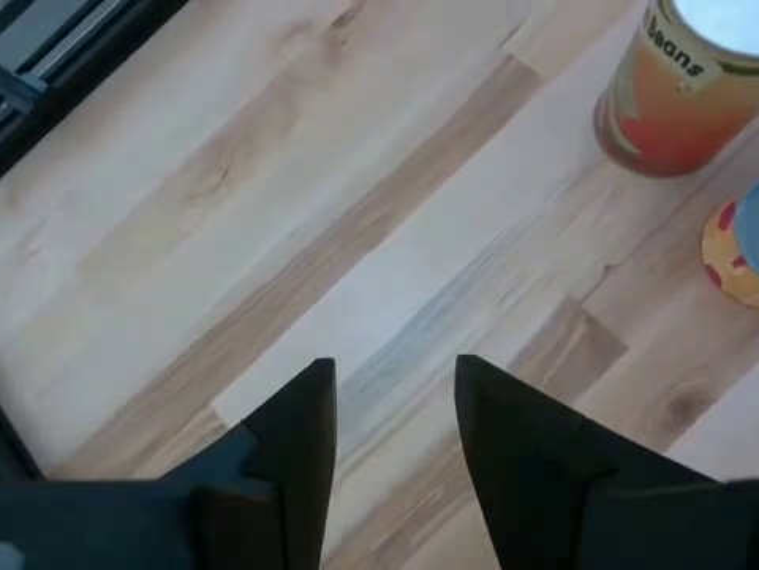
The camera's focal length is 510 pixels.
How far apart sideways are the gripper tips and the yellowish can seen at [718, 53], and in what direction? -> Right 12.7 cm
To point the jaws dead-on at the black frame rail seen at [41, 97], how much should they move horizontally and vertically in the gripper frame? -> Left 21.4 cm, then up 6.1 cm
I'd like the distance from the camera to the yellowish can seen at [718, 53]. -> 18.8 cm
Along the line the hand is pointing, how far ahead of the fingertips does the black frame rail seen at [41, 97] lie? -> 26.4 cm
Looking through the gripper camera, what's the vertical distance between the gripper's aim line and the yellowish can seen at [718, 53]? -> Up 7.4 cm
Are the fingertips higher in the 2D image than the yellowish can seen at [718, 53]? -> No
